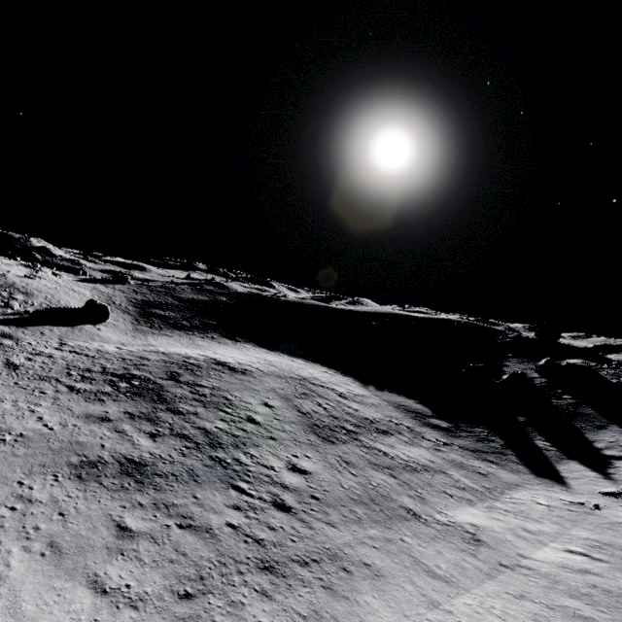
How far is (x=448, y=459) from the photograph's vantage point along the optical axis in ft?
72.9

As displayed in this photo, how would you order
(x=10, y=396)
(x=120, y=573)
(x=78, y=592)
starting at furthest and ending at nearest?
(x=10, y=396) → (x=120, y=573) → (x=78, y=592)

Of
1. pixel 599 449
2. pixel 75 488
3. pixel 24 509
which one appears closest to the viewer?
pixel 24 509

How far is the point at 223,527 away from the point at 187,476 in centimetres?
361

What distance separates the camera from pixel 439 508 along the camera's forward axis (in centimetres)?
1652

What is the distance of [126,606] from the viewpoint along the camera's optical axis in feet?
28.7

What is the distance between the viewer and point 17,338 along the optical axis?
2858cm

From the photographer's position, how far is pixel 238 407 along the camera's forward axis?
23.1 m

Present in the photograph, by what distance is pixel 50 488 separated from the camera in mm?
12430

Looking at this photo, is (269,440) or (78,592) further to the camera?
(269,440)

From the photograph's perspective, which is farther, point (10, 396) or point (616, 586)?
point (10, 396)

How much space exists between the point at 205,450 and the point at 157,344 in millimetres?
23719

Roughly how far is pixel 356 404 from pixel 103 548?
2175cm

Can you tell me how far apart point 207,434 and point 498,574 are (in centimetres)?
1545

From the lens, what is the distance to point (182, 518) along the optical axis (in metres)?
12.3

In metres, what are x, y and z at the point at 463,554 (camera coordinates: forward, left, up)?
(13.33, -6.52, -10.43)

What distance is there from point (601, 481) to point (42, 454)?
31107 mm

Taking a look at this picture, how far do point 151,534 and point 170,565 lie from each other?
1.60m

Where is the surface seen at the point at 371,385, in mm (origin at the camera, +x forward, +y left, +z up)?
(36625, -7153, -8756)

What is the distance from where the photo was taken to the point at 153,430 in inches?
716

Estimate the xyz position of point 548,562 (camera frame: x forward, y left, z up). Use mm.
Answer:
(13227, -10106, -10685)

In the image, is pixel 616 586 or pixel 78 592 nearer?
pixel 78 592

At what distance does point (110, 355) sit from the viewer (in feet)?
96.5
